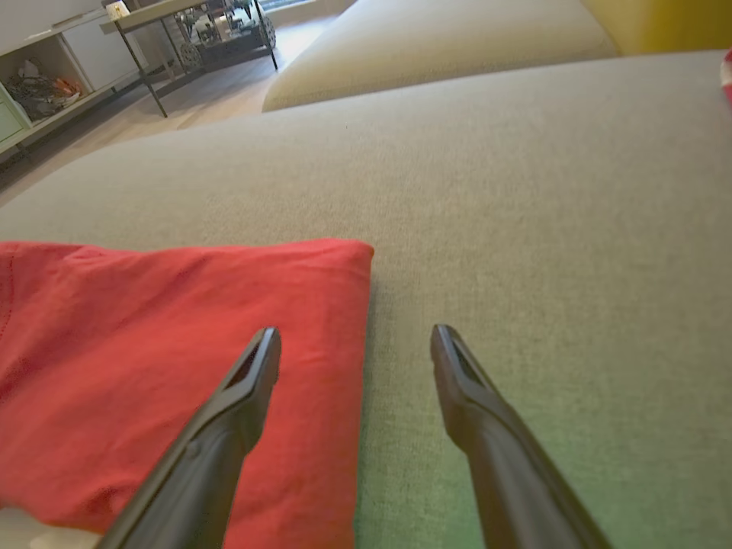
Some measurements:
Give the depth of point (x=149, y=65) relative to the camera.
2.623 meters

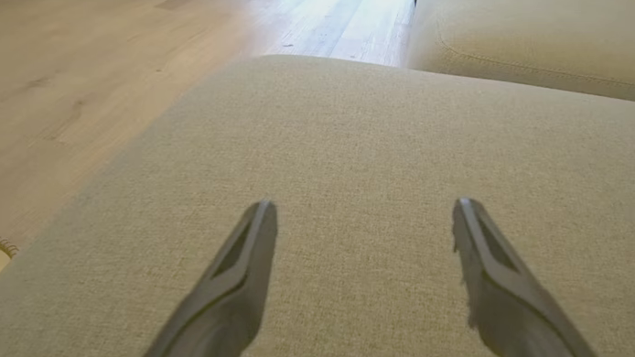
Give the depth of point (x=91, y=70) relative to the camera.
1.296 meters

